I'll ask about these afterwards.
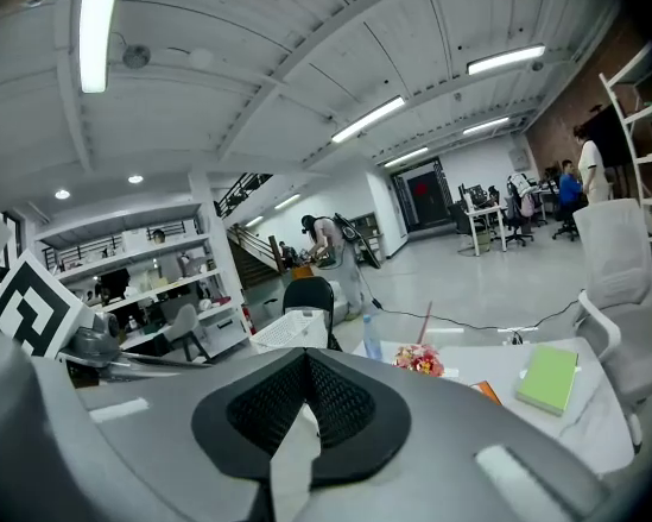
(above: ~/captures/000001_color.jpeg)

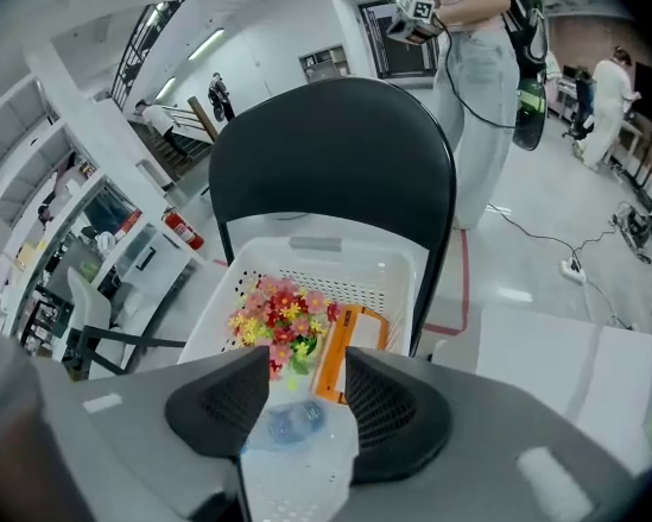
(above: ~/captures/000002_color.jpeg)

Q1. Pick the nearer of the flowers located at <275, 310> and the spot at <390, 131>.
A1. The spot at <390, 131>.

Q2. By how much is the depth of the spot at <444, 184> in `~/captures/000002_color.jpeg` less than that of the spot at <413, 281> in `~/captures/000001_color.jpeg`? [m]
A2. 2.48 m.

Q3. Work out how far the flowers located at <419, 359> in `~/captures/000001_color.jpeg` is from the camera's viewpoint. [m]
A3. ~0.45 m.

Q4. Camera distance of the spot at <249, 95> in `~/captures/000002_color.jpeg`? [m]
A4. ~2.96 m.

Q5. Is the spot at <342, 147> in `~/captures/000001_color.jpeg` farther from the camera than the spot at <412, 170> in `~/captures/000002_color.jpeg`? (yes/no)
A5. Yes.

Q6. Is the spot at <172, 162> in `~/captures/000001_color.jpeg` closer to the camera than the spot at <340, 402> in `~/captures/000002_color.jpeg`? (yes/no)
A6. No.

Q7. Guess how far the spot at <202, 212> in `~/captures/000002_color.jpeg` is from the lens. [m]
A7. ~1.76 m.

